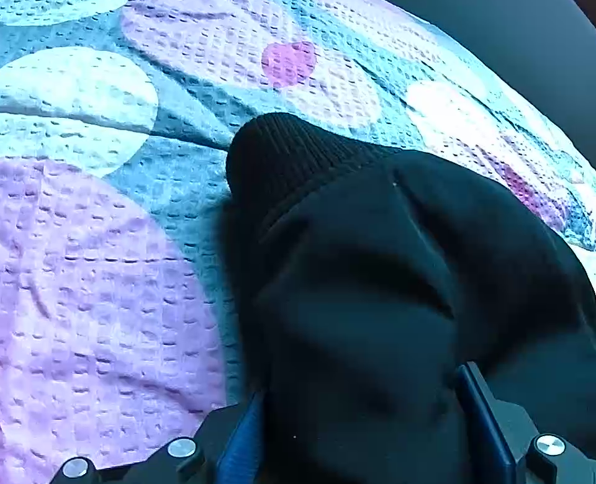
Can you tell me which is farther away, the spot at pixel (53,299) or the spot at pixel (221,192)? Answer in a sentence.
Of the pair the spot at pixel (53,299) and the spot at pixel (221,192), the one farther out is the spot at pixel (221,192).
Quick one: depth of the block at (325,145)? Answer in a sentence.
I can't find the block in this picture.
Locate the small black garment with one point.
(399,311)
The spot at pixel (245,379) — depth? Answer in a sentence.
In camera coordinates, the spot at pixel (245,379) has a depth of 12.3 centimeters.
